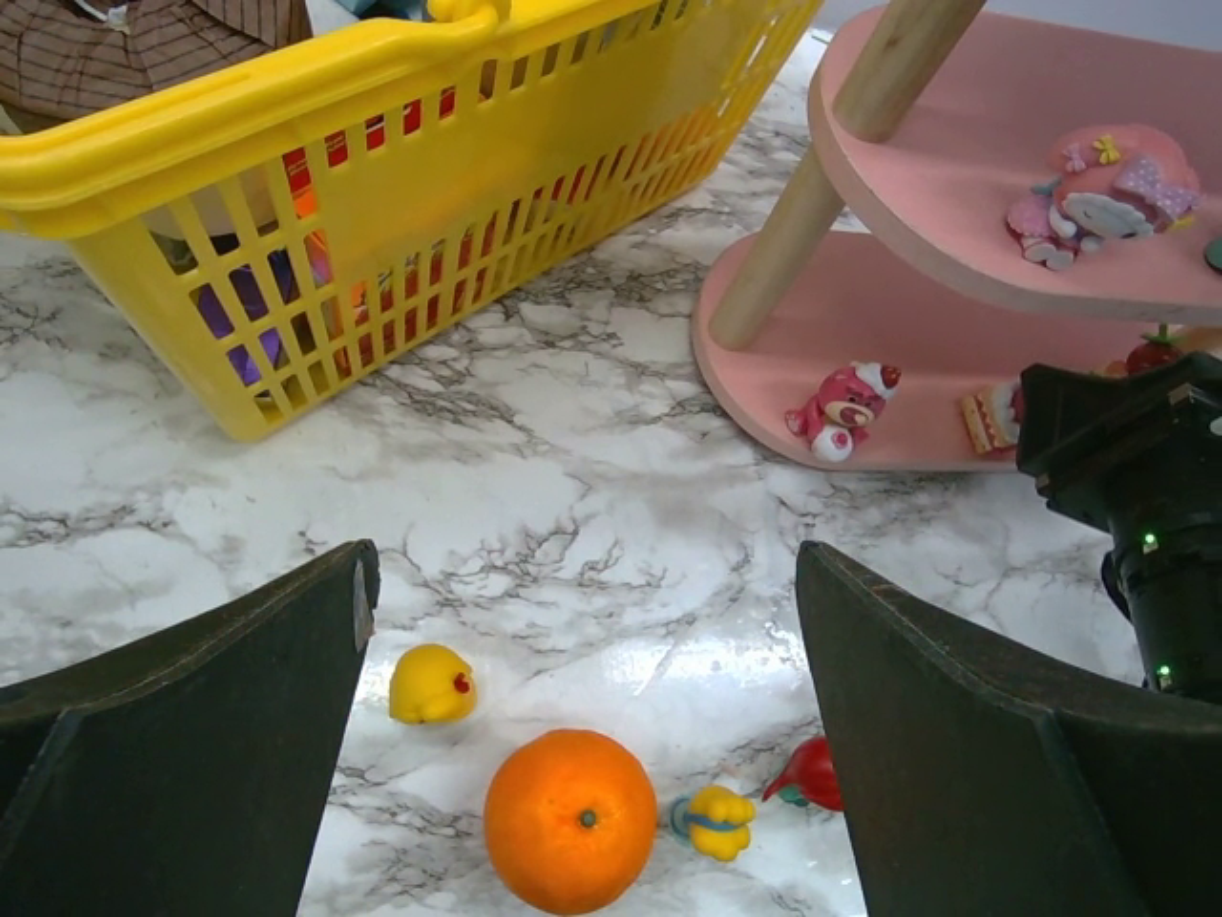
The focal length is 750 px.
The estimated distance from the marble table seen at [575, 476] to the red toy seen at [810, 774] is 20 centimetres.
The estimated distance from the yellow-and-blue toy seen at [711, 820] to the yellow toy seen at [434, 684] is 14 centimetres.
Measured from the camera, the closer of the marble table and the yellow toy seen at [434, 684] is the yellow toy.
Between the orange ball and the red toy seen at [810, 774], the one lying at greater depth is the red toy.
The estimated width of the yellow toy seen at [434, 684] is 4 centimetres.
